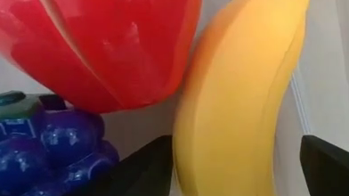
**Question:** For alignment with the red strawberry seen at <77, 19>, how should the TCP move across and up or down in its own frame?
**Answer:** Left 3.9 centimetres; up 5.1 centimetres

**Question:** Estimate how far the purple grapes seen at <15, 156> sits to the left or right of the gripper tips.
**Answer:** Left 5.4 centimetres

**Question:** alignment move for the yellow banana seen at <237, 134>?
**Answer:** Left 0.2 centimetres; up 1.5 centimetres

